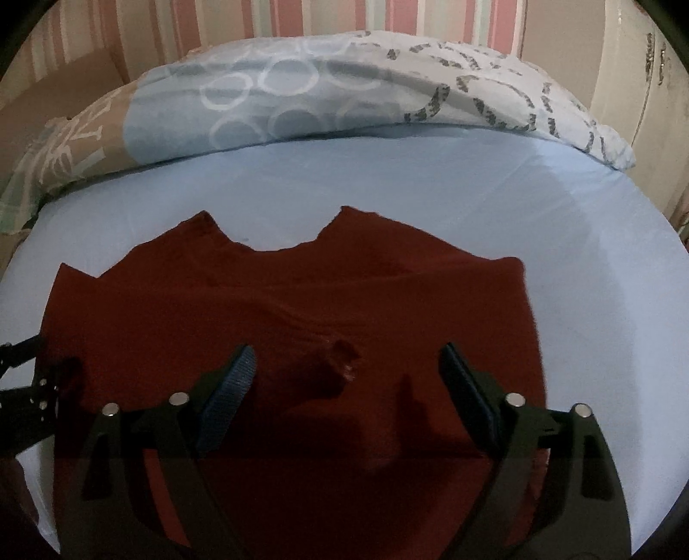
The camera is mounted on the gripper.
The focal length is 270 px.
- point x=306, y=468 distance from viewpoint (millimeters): 114
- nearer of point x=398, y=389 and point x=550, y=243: point x=398, y=389
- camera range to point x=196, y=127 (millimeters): 329
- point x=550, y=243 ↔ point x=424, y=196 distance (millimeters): 155
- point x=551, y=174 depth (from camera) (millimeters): 301
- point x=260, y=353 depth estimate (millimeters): 150
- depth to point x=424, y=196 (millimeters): 270
